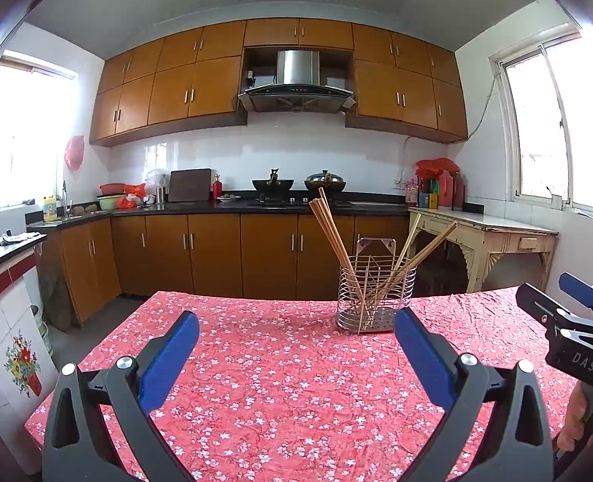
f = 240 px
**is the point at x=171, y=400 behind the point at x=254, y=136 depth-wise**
no

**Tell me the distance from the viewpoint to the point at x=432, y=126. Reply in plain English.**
Depth: 1.58 m.

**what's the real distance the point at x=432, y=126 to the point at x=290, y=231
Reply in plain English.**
roughly 1.49 m

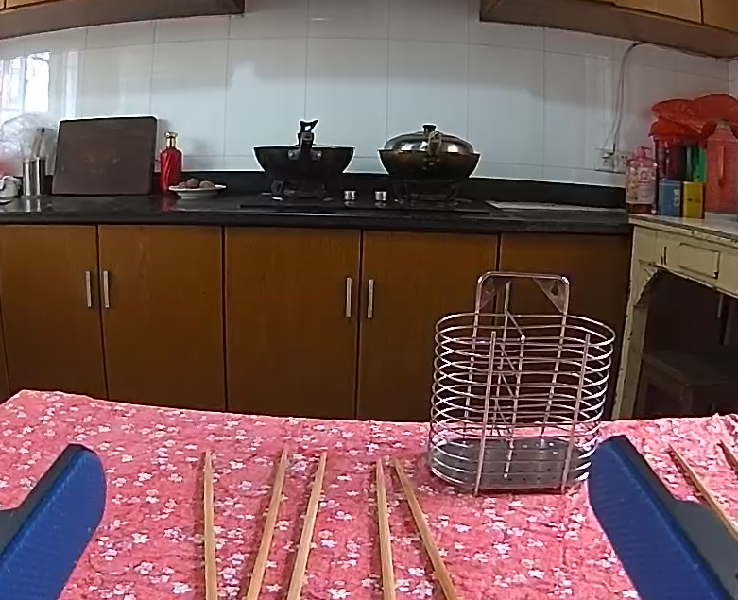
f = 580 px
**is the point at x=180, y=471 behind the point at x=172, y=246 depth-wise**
no

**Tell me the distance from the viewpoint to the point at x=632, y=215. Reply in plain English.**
Depth: 1.56 m.

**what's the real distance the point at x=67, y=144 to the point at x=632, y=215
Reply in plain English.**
roughly 1.99 m

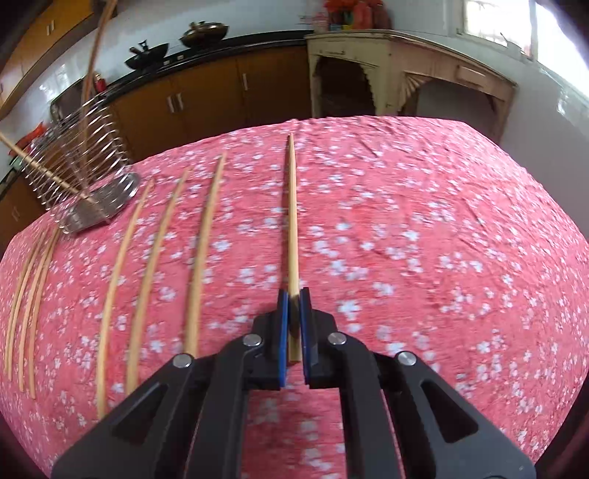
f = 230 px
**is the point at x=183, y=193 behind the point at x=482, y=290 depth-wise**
yes

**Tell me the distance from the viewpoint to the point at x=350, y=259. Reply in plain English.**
Depth: 0.15 m.

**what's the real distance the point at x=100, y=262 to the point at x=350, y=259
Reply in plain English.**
roughly 0.22 m

